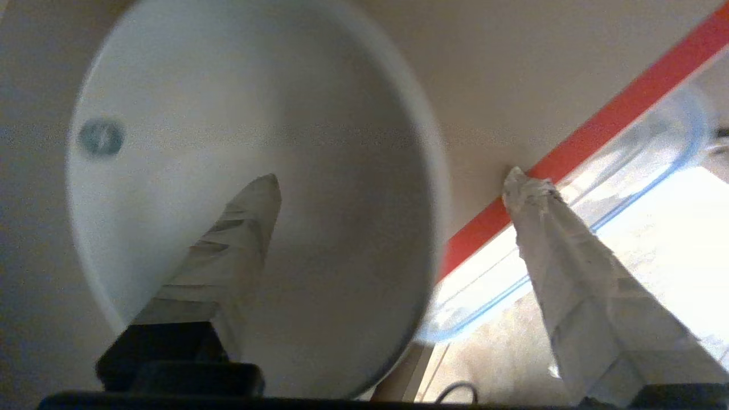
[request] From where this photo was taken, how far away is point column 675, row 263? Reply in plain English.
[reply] Roughly 52.8cm.
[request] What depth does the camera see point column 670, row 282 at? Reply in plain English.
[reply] Depth: 53.2cm.
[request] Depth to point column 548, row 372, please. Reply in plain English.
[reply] Looks like 61.4cm.
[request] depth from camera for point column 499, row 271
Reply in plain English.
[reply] Point column 499, row 271 sits about 32.4cm away.
